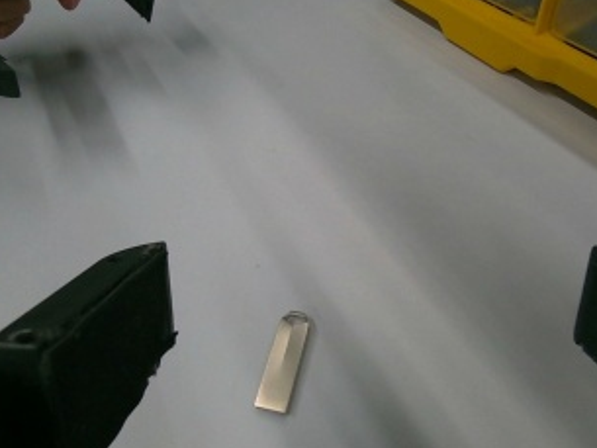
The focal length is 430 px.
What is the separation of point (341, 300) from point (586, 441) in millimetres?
96

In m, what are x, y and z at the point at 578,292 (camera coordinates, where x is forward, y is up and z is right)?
(0.158, -0.027, 0.109)

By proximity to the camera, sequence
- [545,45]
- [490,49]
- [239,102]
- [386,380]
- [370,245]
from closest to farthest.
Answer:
[386,380], [370,245], [545,45], [490,49], [239,102]

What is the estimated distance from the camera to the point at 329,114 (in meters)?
0.25

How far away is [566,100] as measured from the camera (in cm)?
21.9

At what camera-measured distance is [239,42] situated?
31.6 cm

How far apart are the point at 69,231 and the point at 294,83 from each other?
156 mm

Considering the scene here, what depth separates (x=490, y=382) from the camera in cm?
14.5

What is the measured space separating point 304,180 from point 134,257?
14.6 centimetres

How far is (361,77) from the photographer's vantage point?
0.26m

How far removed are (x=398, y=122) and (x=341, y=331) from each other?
125 millimetres

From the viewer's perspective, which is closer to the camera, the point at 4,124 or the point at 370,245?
the point at 370,245

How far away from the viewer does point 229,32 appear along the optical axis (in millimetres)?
326

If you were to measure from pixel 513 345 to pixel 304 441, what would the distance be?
8.3 cm

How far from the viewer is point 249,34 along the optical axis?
0.32 m

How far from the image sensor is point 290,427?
0.492 feet

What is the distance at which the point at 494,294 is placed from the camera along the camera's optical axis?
16.4 cm

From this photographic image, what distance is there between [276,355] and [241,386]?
0.68 inches

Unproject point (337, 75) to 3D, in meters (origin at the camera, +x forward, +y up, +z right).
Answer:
(0.269, 0.095, 0.025)

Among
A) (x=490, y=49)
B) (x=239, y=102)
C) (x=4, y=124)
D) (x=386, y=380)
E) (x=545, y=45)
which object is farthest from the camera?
(x=4, y=124)

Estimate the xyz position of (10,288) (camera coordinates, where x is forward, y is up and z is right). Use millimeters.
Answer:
(214, -31, -138)

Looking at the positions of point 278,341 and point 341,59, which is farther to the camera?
point 341,59

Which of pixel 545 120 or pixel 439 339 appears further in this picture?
pixel 545 120
